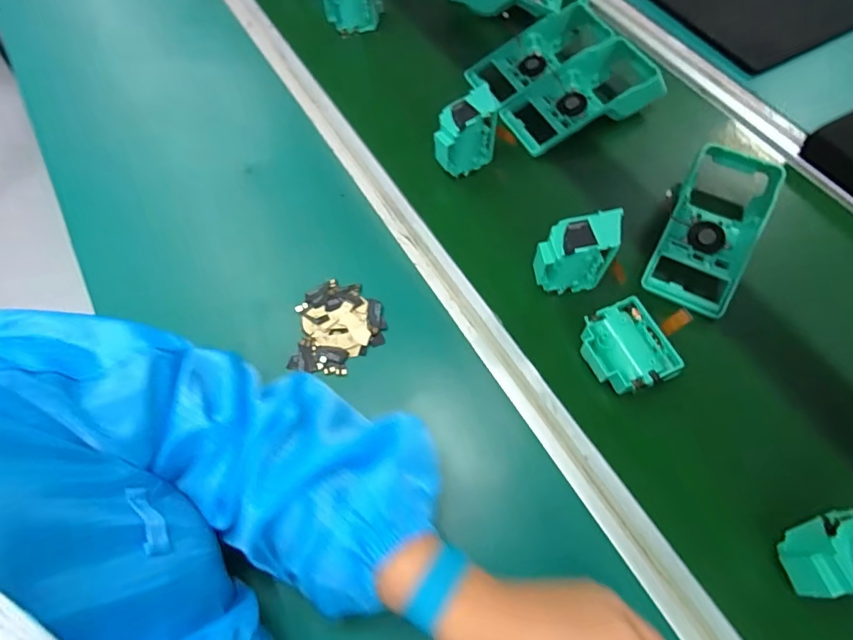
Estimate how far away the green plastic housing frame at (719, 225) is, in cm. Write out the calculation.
Endpoints: (746, 154), (679, 305)
True span ≈ 16.6 cm
Span in the image = √((746 - 679)² + (305 - 154)²) = 165 px
Focal length ≈ 480 px
Distance = focal length · true span / span in the image = 480 · 16.6 / 165 = 48.3 cm
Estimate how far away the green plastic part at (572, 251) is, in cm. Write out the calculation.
Endpoints: (535, 249), (619, 249)
True span ≈ 7.8 cm
Span in the image = 619 - 535 = 84 px
Distance = focal length · true span / span in the image = 480 · 7.8 / 84 = 44.6 cm
